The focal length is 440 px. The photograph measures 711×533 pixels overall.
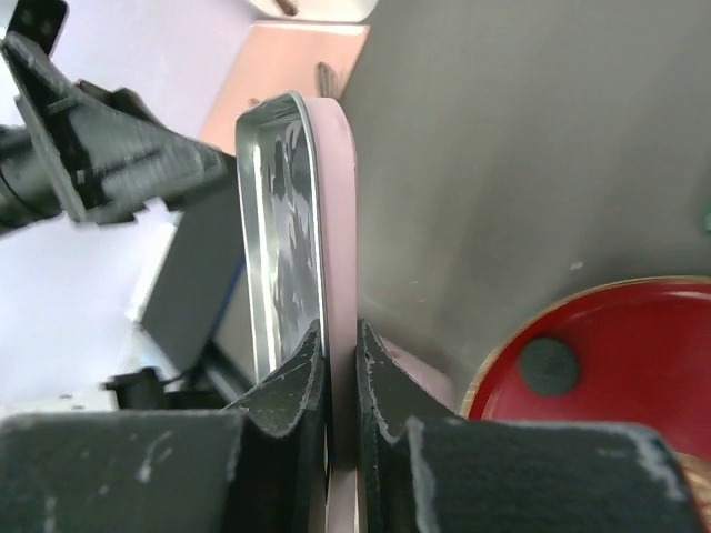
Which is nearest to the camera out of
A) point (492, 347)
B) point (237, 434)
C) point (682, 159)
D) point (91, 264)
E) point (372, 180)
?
point (237, 434)

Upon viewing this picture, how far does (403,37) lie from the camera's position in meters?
0.519

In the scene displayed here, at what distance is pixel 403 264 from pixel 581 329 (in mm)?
185

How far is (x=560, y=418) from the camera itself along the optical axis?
33.8cm

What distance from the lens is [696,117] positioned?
31.6 cm

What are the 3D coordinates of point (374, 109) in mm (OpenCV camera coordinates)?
(24, -196, 530)

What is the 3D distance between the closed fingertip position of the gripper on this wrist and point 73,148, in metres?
0.197

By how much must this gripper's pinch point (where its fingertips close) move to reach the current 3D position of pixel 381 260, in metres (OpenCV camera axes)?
(0.033, -0.031, 0.334)

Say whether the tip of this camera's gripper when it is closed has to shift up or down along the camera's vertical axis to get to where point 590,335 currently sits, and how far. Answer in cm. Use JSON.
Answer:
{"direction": "down", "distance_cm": 3.1}

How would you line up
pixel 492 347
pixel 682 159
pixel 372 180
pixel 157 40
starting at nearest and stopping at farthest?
pixel 682 159 < pixel 492 347 < pixel 372 180 < pixel 157 40

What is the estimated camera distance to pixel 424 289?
441 millimetres

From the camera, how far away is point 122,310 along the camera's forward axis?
81.3 centimetres

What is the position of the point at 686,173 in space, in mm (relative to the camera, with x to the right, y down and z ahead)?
(242, -71, 315)

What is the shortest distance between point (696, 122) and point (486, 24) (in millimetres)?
227

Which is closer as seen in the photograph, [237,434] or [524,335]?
[237,434]

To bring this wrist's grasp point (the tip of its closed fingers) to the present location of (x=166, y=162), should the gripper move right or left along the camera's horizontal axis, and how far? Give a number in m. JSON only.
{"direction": "left", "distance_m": 0.103}

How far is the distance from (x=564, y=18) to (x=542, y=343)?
0.296 meters

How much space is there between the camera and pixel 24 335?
28.29 inches

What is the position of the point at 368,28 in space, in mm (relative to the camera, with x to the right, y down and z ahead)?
(17, -315, 562)

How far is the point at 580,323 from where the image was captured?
33.9cm

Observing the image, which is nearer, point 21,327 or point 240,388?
point 240,388

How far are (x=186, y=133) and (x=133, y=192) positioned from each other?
58.6 cm

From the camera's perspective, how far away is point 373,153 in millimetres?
518

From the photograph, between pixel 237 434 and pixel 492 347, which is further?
pixel 492 347

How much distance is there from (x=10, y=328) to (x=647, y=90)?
90.2cm

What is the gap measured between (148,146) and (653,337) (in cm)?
35.5

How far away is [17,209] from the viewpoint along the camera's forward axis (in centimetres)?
27.5
